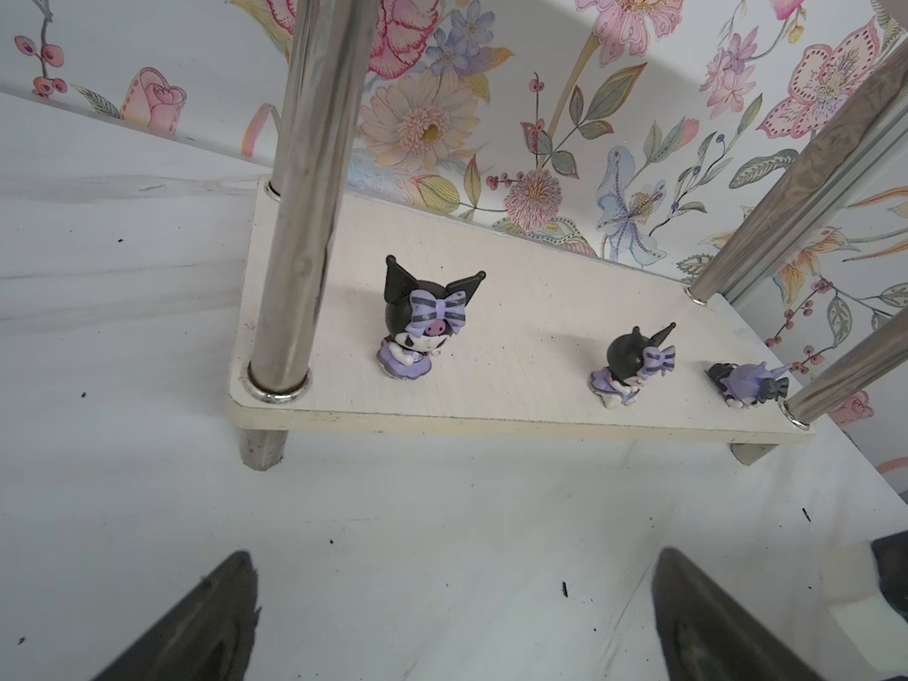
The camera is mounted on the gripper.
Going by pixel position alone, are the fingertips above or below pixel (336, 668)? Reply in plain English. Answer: In the camera image, the fingertips are above pixel (336, 668).
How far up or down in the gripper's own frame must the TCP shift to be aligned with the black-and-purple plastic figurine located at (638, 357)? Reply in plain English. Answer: For the arm to point straight at the black-and-purple plastic figurine located at (638, 357), its up/down shift in the tool frame is 4.7 centimetres down.
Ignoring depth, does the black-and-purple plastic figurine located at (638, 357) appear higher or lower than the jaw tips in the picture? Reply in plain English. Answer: The black-and-purple plastic figurine located at (638, 357) is higher in the picture.
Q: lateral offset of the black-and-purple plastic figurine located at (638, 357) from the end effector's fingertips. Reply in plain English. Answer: The horizontal offset in the image from the tool tip to the black-and-purple plastic figurine located at (638, 357) is 11.9 centimetres right.
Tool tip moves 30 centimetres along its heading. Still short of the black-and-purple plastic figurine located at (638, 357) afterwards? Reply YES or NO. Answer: NO
